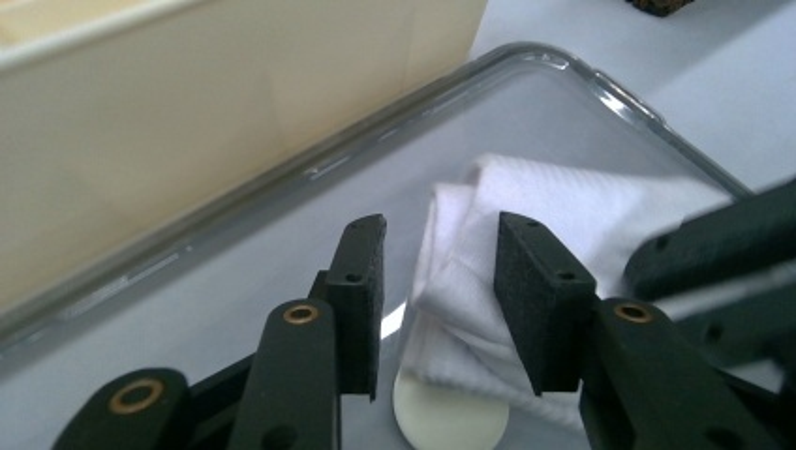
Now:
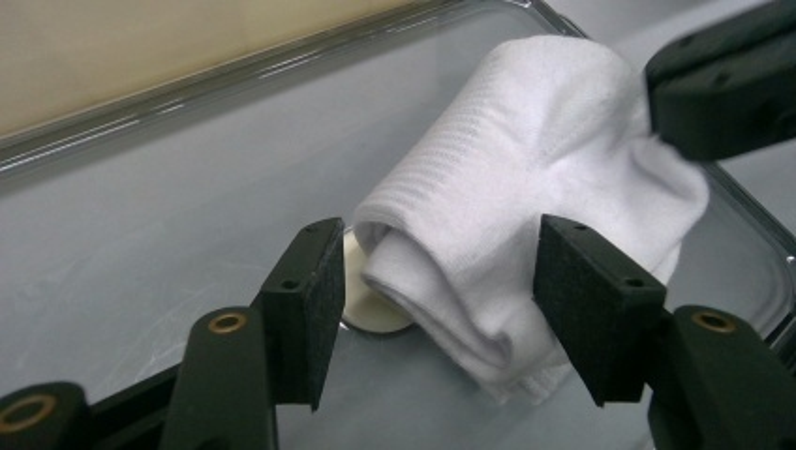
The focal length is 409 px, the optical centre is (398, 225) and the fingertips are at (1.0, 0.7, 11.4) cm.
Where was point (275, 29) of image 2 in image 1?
[313, 132]
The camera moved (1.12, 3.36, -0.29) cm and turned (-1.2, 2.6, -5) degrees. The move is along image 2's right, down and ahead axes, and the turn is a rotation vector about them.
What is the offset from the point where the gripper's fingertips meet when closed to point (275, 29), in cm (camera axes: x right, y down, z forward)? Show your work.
Match in image 1: (313, 132)
Lens distortion: small
Corrected for the turn = (313, 132) rotated by (1.2, -2.6, 5) degrees = (302, 114)
Shift in y = 114 - 29 = 85 px
Pixels from centre = 114 - 225 = -111 px
Depth = (focal length · move down - pixels from centre · move ahead) / shift = (409 · 3.36 - (-111) · (-0.29)) / 85 = (1374.24 - 32.19) / 85 = 1342.05 / 85 = 15.8 cm
Right of the camera = (x - centre x) · depth / focal length = (275 - 398) · 15.8 / 409 = -4.8 cm
Down from the camera = (y - centre y) · depth / focal length = (29 - 225) · 15.8 / 409 = -7.6 cm
From the fingertips = (right, down, depth) - fingertips = (-4.8, -7.6, 15.8) - (1.0, 0.7, 11.4) = (-5.8, -8.3, 4.4) cm
Between the fingers? no
